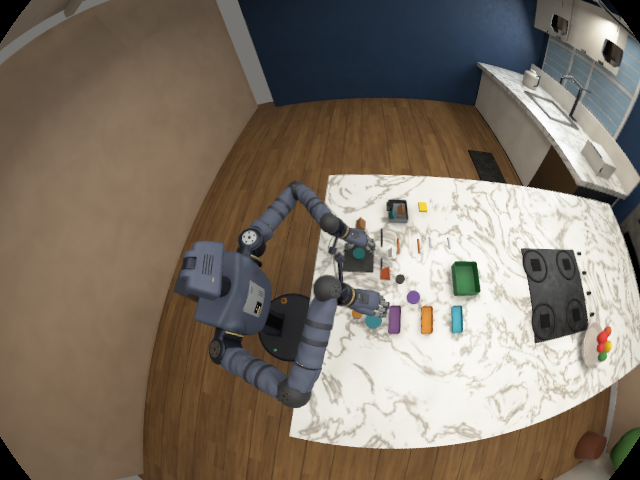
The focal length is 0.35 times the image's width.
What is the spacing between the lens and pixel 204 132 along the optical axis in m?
2.700

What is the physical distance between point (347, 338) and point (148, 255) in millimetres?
2281

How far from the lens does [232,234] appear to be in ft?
8.056

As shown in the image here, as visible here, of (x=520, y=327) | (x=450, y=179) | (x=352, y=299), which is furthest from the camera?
(x=450, y=179)

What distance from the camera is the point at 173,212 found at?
7.647 feet

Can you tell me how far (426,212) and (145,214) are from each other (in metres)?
2.564

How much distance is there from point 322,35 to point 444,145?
2565 mm

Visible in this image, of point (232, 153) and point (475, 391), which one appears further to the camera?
point (232, 153)

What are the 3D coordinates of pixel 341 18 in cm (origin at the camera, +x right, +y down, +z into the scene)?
(32.7, -336.5, 225.3)

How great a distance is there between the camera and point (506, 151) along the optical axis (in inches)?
90.74

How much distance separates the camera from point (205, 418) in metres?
1.470

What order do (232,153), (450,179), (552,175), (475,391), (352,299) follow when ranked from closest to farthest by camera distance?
(352,299) < (475,391) < (450,179) < (552,175) < (232,153)

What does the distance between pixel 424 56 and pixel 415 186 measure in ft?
10.619

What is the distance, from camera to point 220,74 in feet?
8.972

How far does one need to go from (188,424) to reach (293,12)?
5.454 meters

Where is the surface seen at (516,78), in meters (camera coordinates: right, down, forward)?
(3.129, -2.572, 1.943)

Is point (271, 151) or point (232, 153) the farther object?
point (232, 153)

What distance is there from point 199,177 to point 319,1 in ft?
10.610

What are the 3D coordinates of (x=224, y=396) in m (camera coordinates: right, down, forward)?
(-0.864, 1.415, 1.579)

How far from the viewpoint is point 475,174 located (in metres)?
2.274

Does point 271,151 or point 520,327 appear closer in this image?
point 520,327

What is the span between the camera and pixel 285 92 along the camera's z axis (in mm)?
3607

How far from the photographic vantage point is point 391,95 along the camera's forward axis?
132.84 inches
